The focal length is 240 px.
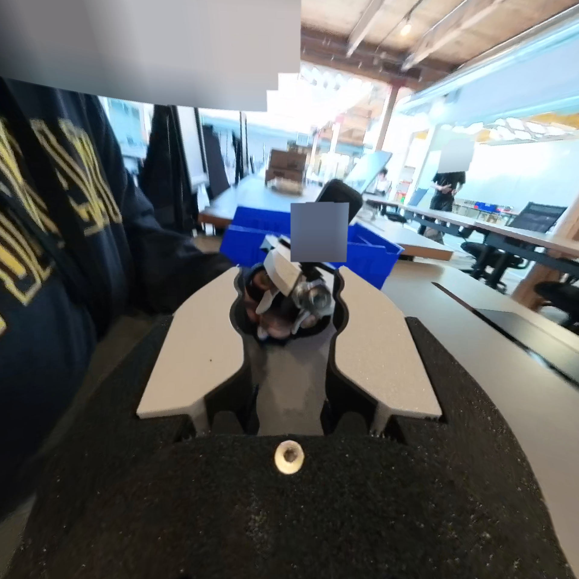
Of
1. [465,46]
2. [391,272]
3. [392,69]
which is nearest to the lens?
[391,272]

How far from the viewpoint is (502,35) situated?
12.163 ft

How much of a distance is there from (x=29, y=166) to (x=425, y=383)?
0.274 m

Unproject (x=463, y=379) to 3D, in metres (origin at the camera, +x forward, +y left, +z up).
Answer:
(0.067, -0.048, -0.025)

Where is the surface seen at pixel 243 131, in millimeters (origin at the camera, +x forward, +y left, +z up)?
(1388, 264, 905)

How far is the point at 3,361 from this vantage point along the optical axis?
12.1 cm

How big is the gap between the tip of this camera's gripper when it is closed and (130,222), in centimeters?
26.7

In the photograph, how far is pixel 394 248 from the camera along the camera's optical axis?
0.415 metres

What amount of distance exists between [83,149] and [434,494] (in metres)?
0.329

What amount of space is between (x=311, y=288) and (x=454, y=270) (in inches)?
29.25

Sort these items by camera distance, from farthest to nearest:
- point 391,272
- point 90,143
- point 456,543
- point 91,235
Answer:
point 391,272 > point 90,143 > point 91,235 > point 456,543

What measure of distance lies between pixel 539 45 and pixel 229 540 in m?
5.405

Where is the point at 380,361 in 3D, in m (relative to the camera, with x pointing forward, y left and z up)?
(0.072, -0.027, -0.022)

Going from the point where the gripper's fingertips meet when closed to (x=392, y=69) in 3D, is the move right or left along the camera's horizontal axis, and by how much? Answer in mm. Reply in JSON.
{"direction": "right", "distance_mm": 2082}

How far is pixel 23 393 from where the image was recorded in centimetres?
13.0

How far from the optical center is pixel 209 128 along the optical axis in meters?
1.060

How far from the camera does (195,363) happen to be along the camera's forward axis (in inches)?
2.84

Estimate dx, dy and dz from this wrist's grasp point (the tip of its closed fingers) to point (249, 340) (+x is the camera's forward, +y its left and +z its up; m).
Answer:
(0.149, 0.048, -0.072)

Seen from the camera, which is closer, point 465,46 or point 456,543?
point 456,543

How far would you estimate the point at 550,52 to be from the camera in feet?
11.125

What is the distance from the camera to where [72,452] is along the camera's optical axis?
52 millimetres

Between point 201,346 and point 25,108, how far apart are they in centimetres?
24.9

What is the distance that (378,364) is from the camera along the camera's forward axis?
0.235 ft

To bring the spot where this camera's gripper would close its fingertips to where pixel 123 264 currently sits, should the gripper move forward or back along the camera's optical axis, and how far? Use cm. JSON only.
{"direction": "forward", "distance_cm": 12.5}

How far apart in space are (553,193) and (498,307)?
458.2 centimetres

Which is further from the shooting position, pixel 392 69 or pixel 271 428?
pixel 392 69

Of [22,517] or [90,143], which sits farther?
[90,143]
